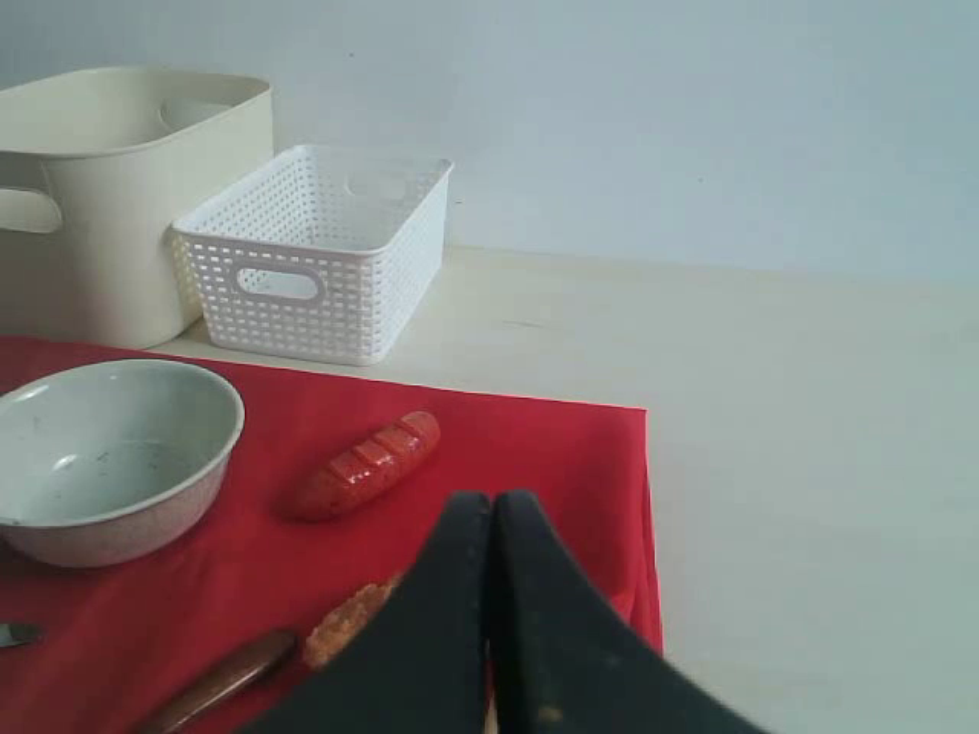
The left/right displacement of the cloth seen at (520, 444) relative to the tool tip is two centimetres right.
In the gripper's forward direction, the gap from the tips to the cloth seen at (520, 444) measures twenty-eight centimetres.
In the left-right direction, the bowl seen at (107, 456) is displaced from the claw by twenty centimetres left.
In the pointing direction, the distance still to close between the jaws and the bowl seen at (107, 456) is twenty-six centimetres.
